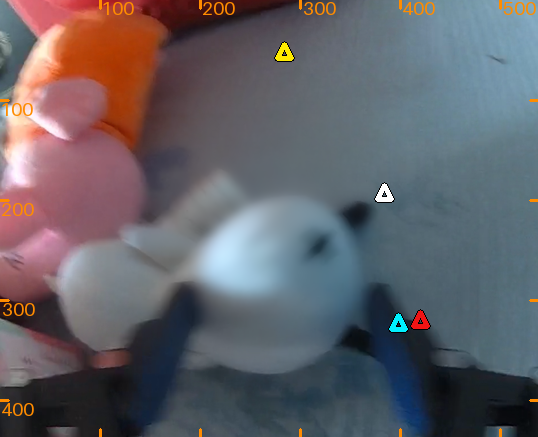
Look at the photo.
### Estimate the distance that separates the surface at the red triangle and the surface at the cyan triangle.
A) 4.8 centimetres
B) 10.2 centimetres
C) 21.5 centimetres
A

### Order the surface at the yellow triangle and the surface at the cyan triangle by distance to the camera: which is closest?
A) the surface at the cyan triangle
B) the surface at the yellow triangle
A

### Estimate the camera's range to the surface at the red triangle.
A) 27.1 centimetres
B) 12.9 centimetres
B

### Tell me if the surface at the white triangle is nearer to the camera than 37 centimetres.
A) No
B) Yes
B

